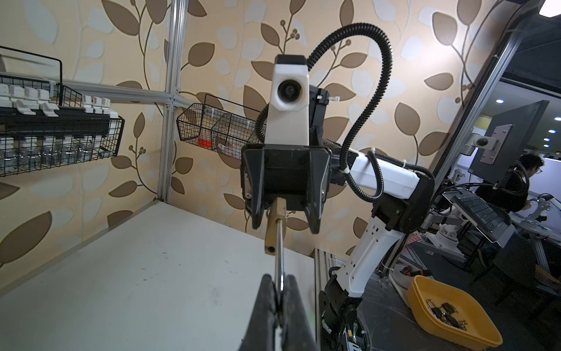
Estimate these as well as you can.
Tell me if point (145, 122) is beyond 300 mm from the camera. yes
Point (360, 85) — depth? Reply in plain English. Its depth is about 669 mm.
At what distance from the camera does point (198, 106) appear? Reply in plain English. It's roughly 758 mm from the lens.
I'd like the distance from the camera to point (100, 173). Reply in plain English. About 594 mm.
